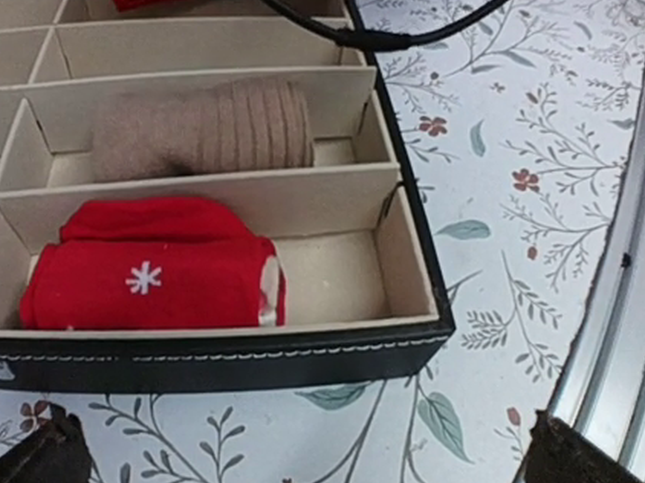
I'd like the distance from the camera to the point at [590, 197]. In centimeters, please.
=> It's about 28 cm away.
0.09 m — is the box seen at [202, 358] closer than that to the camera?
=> No
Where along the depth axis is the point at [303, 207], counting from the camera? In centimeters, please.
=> Approximately 21 cm.
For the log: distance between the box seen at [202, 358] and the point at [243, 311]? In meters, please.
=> I'd say 0.02 m.
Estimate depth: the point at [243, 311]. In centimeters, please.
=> It's roughly 17 cm from the lens.
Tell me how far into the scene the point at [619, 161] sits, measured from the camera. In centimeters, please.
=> 30 cm, roughly.
